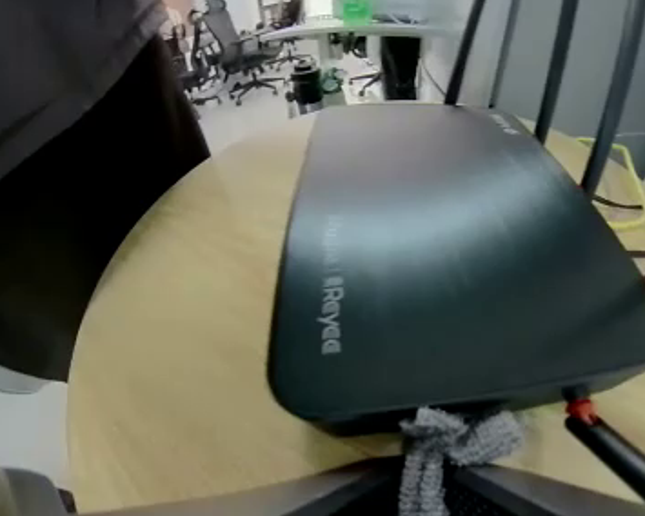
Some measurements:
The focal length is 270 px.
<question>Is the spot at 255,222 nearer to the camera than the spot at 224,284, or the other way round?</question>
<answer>the spot at 224,284</answer>
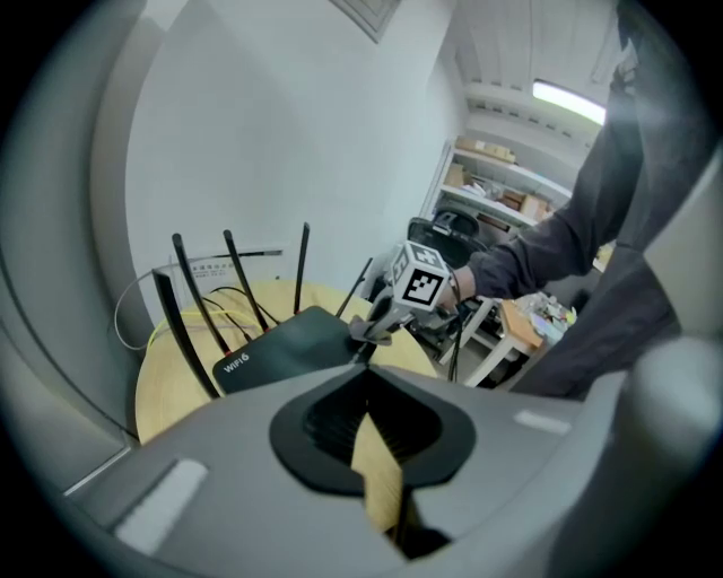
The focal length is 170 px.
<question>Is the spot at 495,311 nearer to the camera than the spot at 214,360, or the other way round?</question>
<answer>the spot at 214,360</answer>
